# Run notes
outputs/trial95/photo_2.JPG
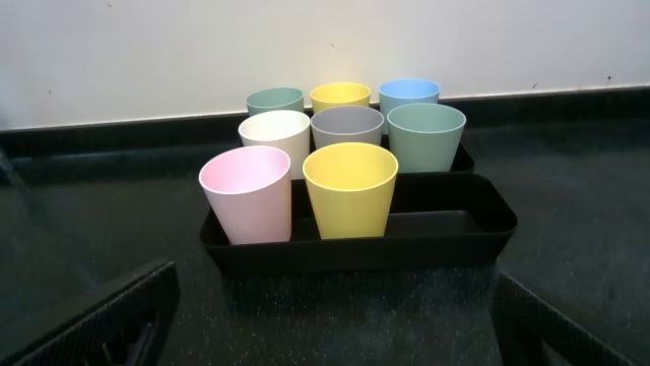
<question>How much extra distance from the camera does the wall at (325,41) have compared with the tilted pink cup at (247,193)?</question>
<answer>22.8 cm</answer>
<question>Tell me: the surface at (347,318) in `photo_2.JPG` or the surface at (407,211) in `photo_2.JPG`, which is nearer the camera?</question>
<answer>the surface at (347,318) in `photo_2.JPG`</answer>
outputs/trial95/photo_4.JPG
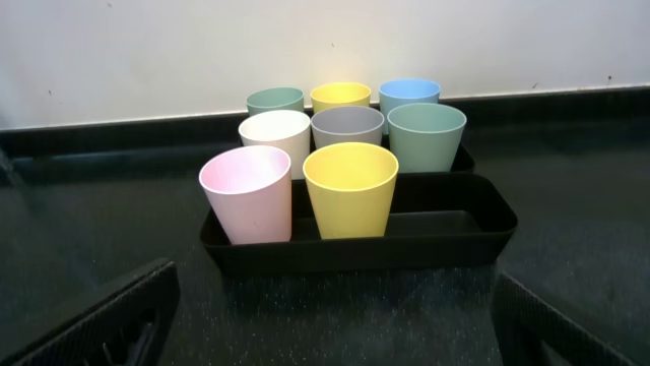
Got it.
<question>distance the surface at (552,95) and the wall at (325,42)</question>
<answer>35.7 cm</answer>
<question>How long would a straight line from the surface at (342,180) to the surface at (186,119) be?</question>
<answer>33.2 cm</answer>
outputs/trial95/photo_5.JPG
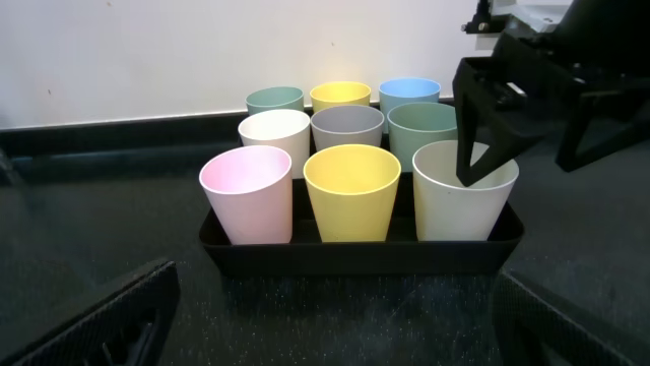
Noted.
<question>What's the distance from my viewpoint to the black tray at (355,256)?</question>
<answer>27.2 cm</answer>
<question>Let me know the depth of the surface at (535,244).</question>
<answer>29.5 cm</answer>
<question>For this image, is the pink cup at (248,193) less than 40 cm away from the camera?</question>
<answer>yep</answer>
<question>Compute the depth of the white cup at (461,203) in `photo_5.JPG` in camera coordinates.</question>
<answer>24.1 cm</answer>
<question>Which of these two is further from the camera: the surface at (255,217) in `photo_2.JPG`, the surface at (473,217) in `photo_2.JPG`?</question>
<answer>the surface at (473,217) in `photo_2.JPG`</answer>
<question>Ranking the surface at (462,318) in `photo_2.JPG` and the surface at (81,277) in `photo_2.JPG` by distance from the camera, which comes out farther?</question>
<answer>the surface at (81,277) in `photo_2.JPG`</answer>
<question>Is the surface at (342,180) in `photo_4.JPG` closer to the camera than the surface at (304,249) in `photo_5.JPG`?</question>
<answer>nope</answer>
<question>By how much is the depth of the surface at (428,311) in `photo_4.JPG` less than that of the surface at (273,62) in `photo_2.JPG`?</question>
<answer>24.7 cm</answer>
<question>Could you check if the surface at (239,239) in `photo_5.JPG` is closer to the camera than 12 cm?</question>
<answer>nope</answer>
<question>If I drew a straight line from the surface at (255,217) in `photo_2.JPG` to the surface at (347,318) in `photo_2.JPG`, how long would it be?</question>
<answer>10.6 cm</answer>
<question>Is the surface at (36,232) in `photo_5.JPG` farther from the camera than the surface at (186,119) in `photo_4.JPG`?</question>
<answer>nope</answer>
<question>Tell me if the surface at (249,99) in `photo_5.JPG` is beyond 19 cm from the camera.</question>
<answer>yep</answer>
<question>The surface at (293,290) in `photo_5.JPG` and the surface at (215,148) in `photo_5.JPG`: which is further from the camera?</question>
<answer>the surface at (215,148) in `photo_5.JPG`</answer>
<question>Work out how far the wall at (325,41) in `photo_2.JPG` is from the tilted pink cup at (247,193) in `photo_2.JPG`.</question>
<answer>32.1 cm</answer>
